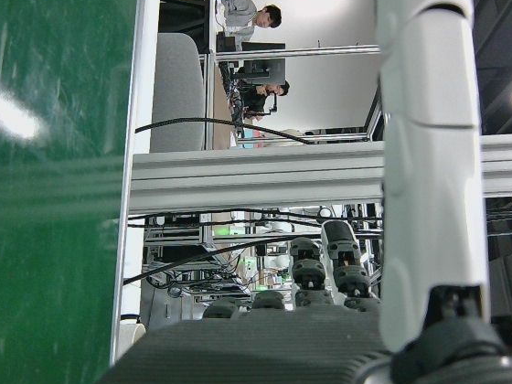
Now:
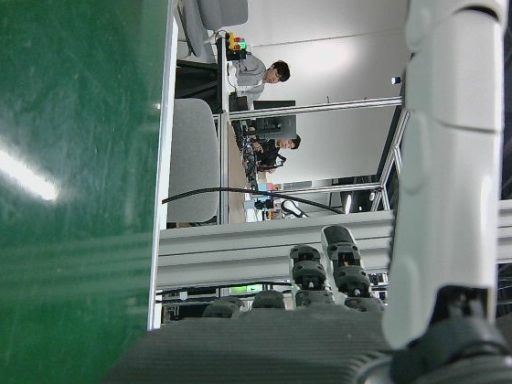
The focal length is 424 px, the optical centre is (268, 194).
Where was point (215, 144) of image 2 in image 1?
[200, 83]
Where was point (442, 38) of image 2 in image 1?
moved
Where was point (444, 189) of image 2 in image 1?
moved
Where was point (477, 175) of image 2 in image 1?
moved
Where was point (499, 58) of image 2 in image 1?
moved
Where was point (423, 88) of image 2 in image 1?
moved
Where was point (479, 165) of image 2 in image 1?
moved
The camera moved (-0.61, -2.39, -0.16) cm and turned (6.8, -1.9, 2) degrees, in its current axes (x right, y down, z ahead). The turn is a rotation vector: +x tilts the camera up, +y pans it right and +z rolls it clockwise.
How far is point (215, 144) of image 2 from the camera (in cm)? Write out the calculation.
Match in image 1: (200, 83)
Lens distortion: small
Without the rotation = (200, 83) rotated by (-6.8, 1.9, -2) degrees = (213, 138)
Disparity in y = 138 - 144 = -6 px, too small to triangulate
Estimated depth ≈ 157.9 cm
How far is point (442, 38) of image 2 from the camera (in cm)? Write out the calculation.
Match in image 1: it moved, so can't triangulate
Estimated depth ≈ 7.2 cm
